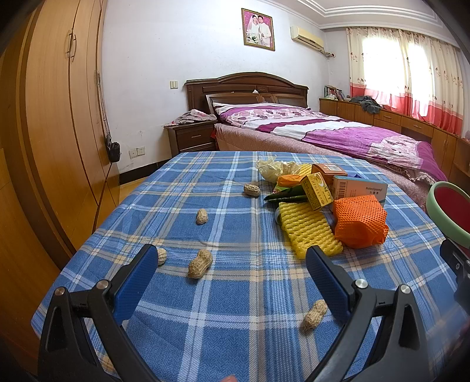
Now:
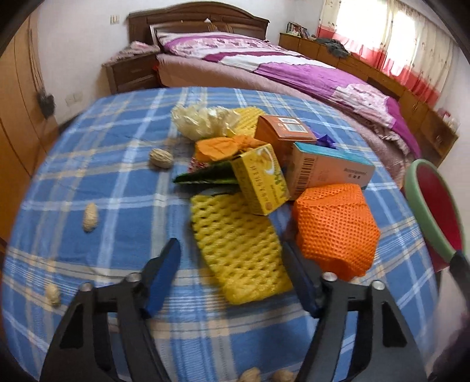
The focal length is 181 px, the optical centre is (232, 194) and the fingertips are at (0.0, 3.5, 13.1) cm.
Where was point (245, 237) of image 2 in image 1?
[309, 222]
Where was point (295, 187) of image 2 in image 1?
[337, 198]
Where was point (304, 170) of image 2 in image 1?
[341, 190]
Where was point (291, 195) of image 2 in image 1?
[334, 200]
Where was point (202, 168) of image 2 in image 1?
[283, 190]
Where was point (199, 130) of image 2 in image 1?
[277, 174]
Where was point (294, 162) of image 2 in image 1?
[334, 186]
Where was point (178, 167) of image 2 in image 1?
[263, 195]
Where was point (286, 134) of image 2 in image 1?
[329, 171]
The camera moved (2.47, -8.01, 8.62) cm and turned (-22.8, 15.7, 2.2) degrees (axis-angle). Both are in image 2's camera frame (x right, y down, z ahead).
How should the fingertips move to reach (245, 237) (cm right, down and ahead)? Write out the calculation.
In image 1: (309, 222)
Lens distortion: small
Without the rotation = (309, 222) rotated by (22.8, -15.7, -2.2) degrees = (255, 147)
Parallax in y = 147 - 237 = -90 px
Pixels from centre = 147 - 194 = -47 px
Depth = (focal length * move down - pixels from centre * move ahead) / parallax = (181 * (-8.01) - (-47) * 8.62) / (-90) = (-1449.81 - (-405.14)) / (-90) = -1044.67 / (-90) = 11.6 cm
Right of the camera = (x - centre x) * depth / focal length = (245 - 232) * 11.6 / 181 = 0.8 cm
Down from the camera = (y - centre y) * depth / focal length = (237 - 194) * 11.6 / 181 = 2.8 cm
From the fingertips = (right, down, depth) - fingertips = (0.8, 2.8, 11.6) - (0.0, 3.5, 13.1) = (0.8, -0.7, -1.5) cm
If I closed now, would that point be between the fingertips? yes
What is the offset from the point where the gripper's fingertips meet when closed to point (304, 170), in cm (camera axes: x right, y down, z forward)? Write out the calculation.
In image 1: (341, 190)
Lens distortion: significant, but it mostly cancels in the depth
Without the rotation = (341, 190) rotated by (22.8, -15.7, -2.2) degrees = (286, 115)
Parallax in y = 115 - 170 = -55 px
Pixels from centre = 115 - 194 = -79 px
Depth = (focal length * move down - pixels from centre * move ahead) / parallax = (181 * (-8.01) - (-79) * 8.62) / (-55) = (-1449.81 - (-680.98)) / (-55) = -768.83 / (-55) = 14.0 cm
Right of the camera ≈ 5.9 cm
Down from the camera ≈ -2.0 cm
From the fingertips = (right, down, depth) - fingertips = (5.9, -2.0, 14.0) - (0.0, 3.5, 13.1) = (5.9, -5.5, 0.9) cm
If I closed now, would that point be between the fingertips? no
